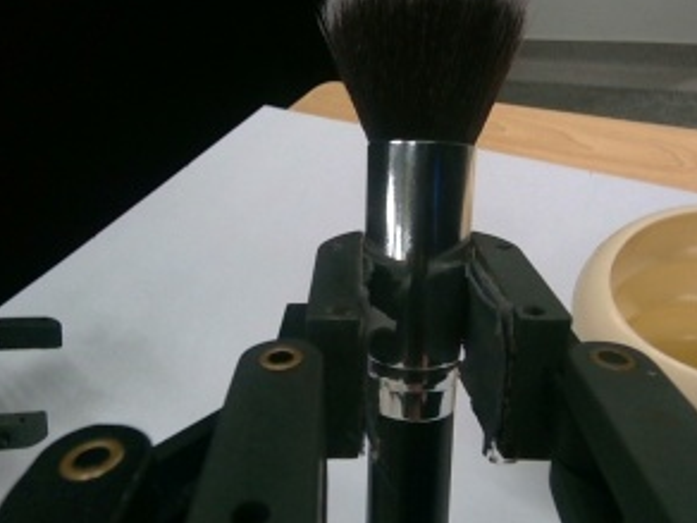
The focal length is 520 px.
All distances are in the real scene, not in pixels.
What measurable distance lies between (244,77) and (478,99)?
4.277ft

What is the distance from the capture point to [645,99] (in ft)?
4.602

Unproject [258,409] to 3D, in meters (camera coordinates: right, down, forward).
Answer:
(-0.011, 0.018, 0.063)

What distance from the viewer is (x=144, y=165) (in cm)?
113.3

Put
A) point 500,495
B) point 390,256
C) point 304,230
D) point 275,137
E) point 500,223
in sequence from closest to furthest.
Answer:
1. point 390,256
2. point 500,495
3. point 500,223
4. point 304,230
5. point 275,137

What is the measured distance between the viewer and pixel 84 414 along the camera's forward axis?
0.368m

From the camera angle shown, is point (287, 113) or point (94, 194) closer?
point (287, 113)

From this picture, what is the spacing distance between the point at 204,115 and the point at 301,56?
36.1 centimetres

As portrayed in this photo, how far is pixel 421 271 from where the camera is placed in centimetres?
8.9

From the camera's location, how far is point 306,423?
61 mm

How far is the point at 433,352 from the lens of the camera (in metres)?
0.090

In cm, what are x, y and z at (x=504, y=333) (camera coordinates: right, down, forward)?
(2.3, 1.1, 7.7)

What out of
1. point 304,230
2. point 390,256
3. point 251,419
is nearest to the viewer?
point 251,419

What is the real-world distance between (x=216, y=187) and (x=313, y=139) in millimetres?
110

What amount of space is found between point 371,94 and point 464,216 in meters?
0.027

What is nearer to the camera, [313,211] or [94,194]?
[313,211]

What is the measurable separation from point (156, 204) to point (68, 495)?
51.2 centimetres

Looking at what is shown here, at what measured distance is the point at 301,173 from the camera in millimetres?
496

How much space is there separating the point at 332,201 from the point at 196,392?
0.194 metres

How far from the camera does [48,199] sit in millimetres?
991

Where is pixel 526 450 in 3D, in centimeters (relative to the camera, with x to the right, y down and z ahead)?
(2.7, 2.9, 7.9)

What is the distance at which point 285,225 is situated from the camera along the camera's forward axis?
448 millimetres
